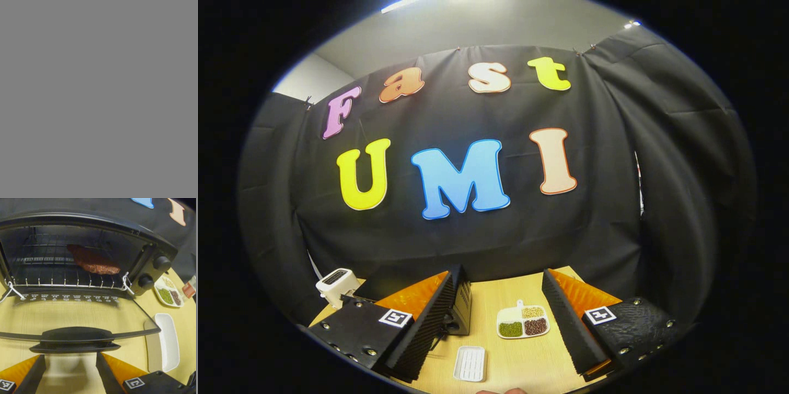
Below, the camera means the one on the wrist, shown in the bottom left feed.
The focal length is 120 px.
Between point (145,270) and point (14,270), the one more in the foreground is point (14,270).
As far as I can tell, point (78,303) is 248 mm from the camera.
Looking through the camera, point (22,223) is about 98 mm away.
